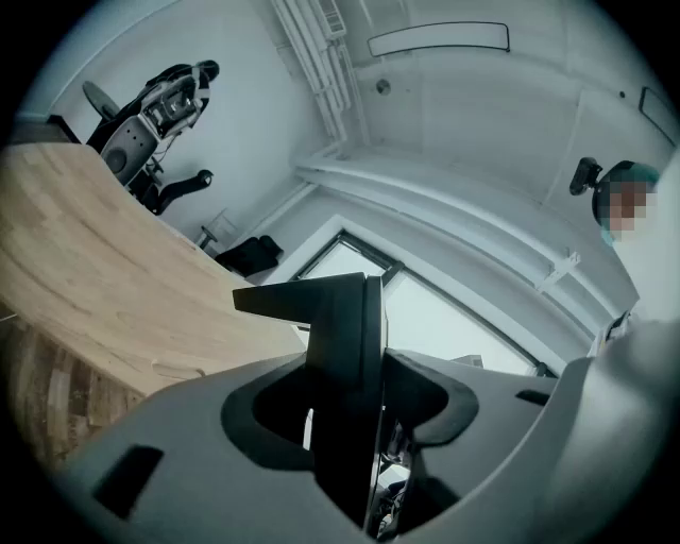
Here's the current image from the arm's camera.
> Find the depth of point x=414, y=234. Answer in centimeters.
Roughly 147.6 cm.
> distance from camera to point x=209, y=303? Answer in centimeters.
48.4 cm.
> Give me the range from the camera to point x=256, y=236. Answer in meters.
I'd estimate 2.040 m.
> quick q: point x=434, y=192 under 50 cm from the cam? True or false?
false
